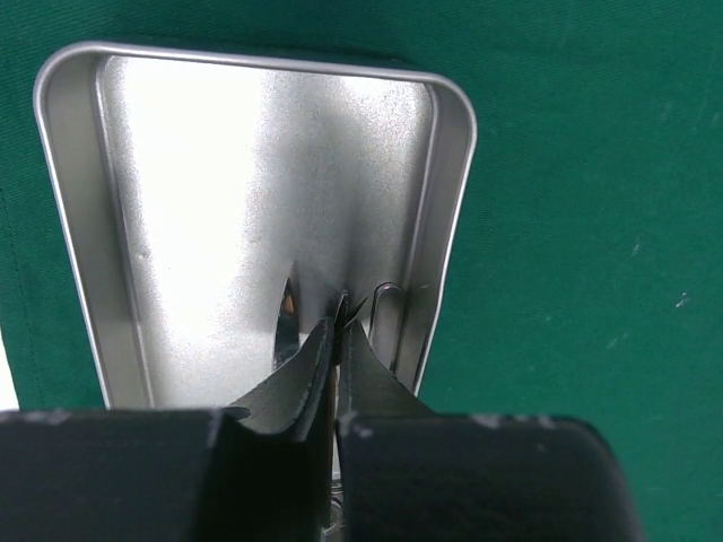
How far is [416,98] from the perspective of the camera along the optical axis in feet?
0.384

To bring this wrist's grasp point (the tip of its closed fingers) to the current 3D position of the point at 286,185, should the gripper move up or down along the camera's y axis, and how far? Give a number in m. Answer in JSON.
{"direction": "up", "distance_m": 0.043}

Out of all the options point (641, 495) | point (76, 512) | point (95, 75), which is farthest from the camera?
point (641, 495)

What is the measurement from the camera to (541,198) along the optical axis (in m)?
0.136

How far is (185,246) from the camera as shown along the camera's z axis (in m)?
0.131

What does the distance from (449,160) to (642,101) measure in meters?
0.059

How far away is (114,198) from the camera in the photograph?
12.1 cm

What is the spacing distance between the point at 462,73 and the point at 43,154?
110 millimetres

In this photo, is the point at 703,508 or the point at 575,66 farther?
the point at 703,508

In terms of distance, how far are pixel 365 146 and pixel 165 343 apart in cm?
9.2

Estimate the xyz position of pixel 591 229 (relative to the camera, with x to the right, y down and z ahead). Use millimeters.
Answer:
(76, -15, 144)

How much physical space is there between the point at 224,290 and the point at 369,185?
0.185 ft

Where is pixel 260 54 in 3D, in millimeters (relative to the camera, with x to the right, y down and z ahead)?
(-22, -49, 98)

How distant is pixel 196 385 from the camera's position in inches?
6.24

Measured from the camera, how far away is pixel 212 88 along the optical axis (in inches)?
4.34

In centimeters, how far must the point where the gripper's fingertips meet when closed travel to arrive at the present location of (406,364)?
2.5

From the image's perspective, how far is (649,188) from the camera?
0.455 ft

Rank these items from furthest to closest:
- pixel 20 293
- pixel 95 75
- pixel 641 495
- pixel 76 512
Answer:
pixel 641 495
pixel 20 293
pixel 95 75
pixel 76 512

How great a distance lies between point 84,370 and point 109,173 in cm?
7.1

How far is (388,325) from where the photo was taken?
15.1 cm

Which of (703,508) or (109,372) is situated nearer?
(109,372)

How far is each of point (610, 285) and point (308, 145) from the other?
4.55 inches

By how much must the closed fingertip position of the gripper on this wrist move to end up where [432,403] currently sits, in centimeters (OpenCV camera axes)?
(3.4, 3.4, 2.8)

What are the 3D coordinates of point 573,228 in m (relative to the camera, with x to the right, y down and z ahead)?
(0.069, -0.015, 0.143)

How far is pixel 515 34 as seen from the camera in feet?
0.367

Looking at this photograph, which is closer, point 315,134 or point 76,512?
point 76,512

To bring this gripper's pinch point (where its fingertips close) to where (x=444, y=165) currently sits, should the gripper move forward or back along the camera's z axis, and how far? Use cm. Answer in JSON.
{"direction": "back", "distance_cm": 2.8}
